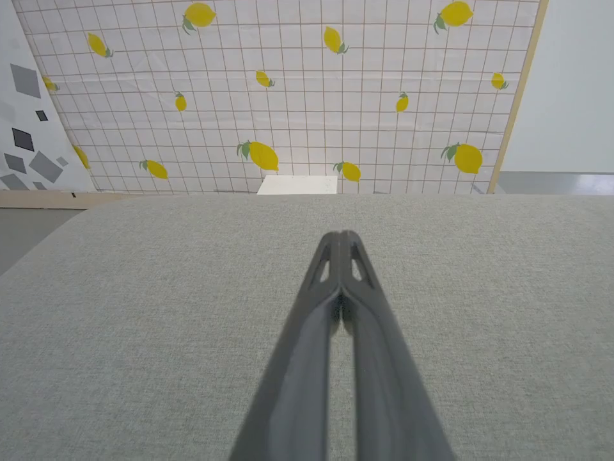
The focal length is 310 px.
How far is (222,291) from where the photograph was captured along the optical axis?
28.6 cm

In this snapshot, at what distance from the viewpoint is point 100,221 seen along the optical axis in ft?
1.402

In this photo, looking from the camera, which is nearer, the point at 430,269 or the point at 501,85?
the point at 430,269

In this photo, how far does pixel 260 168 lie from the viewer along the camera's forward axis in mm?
965

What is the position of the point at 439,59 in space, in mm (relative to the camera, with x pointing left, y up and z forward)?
(-322, 419, 731)

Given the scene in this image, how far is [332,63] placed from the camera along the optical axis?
76.6cm

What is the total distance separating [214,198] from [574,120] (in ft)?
3.782

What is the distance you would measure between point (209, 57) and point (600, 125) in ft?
4.011

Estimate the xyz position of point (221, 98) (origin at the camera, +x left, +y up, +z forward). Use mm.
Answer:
(230, 357, 851)

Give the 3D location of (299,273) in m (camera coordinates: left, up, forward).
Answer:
(0.008, -0.039, 0.294)

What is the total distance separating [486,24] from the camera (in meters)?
0.675

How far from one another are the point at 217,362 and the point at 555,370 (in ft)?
0.762

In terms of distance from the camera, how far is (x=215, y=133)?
913 mm

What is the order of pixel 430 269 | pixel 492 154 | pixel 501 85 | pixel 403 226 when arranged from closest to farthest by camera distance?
1. pixel 430 269
2. pixel 403 226
3. pixel 501 85
4. pixel 492 154

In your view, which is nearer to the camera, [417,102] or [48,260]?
[48,260]

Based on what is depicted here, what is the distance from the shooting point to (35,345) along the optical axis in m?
0.262

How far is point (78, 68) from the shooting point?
33.08 inches

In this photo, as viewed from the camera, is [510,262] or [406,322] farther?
[510,262]

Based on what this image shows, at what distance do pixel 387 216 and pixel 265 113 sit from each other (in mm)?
619

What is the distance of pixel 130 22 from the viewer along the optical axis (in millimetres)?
761

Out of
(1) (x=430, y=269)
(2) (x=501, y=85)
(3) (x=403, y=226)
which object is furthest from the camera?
(2) (x=501, y=85)

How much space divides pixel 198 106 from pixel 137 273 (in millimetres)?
684

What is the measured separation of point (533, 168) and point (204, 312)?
3.979 feet
